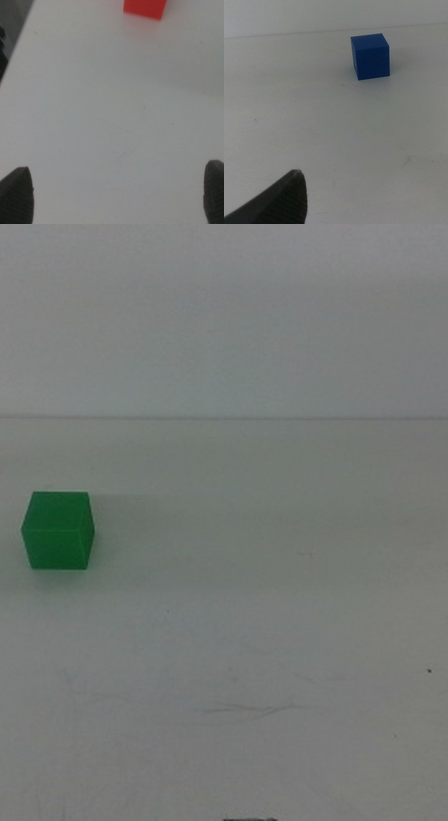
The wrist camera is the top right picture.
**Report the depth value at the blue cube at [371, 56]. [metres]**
approximately 0.425m

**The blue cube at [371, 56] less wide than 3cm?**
no

